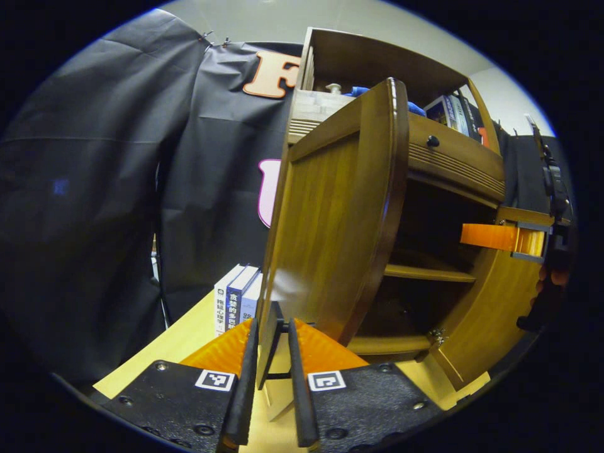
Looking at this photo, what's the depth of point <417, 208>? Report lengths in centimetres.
In this image, the depth of point <417, 208> is roughly 66.4 cm.
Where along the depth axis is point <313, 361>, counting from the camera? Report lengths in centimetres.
Along the camera's viewing axis, point <313, 361> is 8.0 cm out.
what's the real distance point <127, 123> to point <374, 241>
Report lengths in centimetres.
The distance from point <127, 123> to point <374, 241> is 59.1 cm.
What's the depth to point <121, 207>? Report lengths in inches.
The camera is separated from point <121, 207> by 14.4 in.
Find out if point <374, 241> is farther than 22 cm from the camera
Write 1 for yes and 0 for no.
0
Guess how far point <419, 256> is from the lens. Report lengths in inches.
Relative to the camera, point <419, 256> sits at a depth of 23.3 in.
